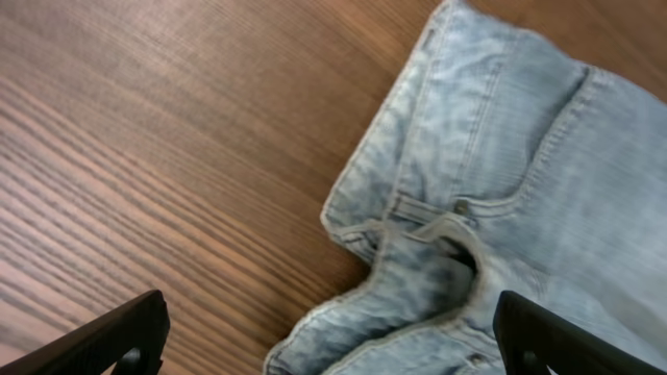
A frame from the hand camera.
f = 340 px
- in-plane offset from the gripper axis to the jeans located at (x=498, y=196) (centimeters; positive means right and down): [10.2, 2.4]
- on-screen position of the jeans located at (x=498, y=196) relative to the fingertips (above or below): above
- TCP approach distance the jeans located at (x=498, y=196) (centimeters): 11.5
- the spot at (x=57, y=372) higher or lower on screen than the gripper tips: lower
